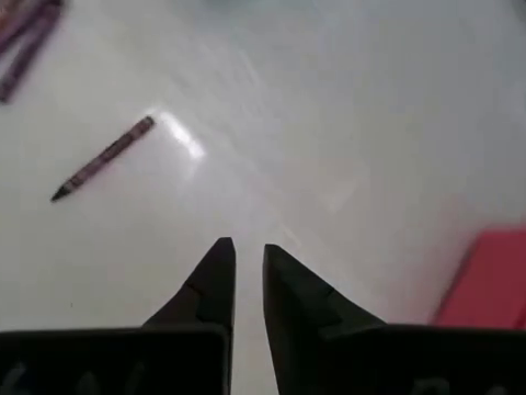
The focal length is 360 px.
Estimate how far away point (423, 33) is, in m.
0.339
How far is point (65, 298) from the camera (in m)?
0.238
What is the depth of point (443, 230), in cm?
30.3
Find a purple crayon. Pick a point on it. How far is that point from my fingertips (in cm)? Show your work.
Where the fingertips would meet: pixel (249, 259), depth ≈ 10.9 cm
Purple crayon: pixel (89, 170), depth ≈ 25.6 cm
Forward = object depth - fingertip depth = 25.6 - 10.9 = 14.7 cm
Right of the fingertips ≈ -10.1 cm
Down from the fingertips ≈ -3.9 cm
Distance = sqrt(forward^2 + right^2 + down^2) = sqrt(14.7^2 + (-10.1)^2 + (-3.9)^2) = 18.3 cm
